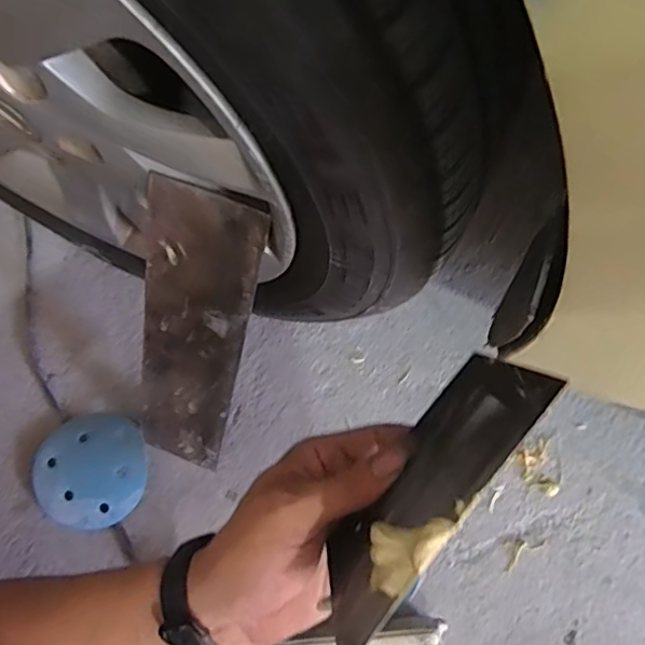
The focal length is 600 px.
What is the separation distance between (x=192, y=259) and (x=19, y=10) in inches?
7.74

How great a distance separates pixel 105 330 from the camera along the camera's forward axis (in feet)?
2.176

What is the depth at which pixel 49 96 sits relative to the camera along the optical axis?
1.241 feet

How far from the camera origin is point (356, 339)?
2.202 ft

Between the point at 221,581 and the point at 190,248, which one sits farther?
the point at 190,248

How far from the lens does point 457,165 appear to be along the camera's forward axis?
293mm

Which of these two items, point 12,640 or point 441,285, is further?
point 441,285

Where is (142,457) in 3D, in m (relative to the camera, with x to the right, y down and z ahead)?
(-0.175, 0.132, 0.594)

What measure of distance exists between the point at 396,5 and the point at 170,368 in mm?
385

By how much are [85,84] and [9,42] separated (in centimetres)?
4.5

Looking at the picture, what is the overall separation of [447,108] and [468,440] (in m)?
0.148

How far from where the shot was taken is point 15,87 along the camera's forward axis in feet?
1.225

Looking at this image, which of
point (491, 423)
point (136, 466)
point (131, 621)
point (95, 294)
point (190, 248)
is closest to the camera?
point (491, 423)

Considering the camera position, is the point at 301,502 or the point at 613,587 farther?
the point at 613,587

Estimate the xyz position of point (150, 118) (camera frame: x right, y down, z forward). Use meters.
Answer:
(-0.109, -0.130, 0.381)

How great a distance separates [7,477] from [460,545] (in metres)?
0.458

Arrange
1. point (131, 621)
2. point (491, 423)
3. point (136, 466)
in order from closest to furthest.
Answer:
point (491, 423), point (131, 621), point (136, 466)

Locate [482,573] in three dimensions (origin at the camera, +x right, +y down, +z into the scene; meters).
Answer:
(0.160, 0.250, 0.603)

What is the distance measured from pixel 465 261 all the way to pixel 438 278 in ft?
0.127

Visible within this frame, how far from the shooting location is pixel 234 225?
0.412 meters

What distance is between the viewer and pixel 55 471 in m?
0.601

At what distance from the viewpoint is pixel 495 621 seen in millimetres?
591

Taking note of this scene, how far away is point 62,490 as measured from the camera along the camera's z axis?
0.596 meters
